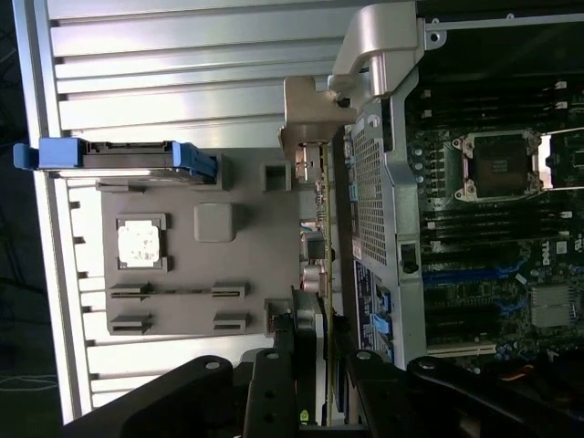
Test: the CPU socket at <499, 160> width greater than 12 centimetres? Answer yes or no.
No
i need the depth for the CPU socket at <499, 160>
384 millimetres
